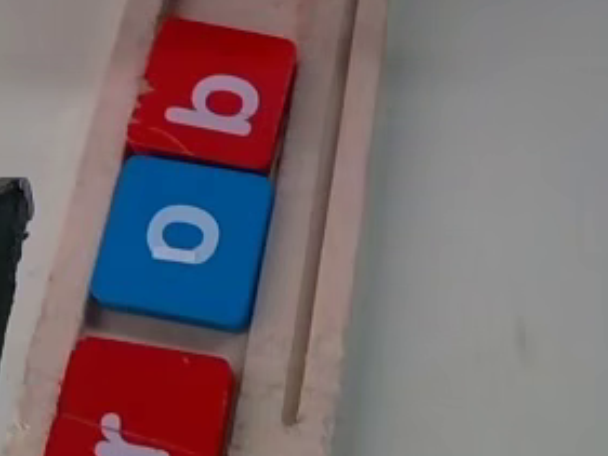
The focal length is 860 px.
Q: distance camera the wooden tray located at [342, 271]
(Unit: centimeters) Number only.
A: 17.0
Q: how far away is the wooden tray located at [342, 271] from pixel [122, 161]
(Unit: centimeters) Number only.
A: 5.1
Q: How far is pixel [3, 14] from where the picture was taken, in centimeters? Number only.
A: 19.6
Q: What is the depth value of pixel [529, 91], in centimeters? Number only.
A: 18.9
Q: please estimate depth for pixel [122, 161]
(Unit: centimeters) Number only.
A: 17.6
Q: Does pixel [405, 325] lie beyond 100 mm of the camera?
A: Yes
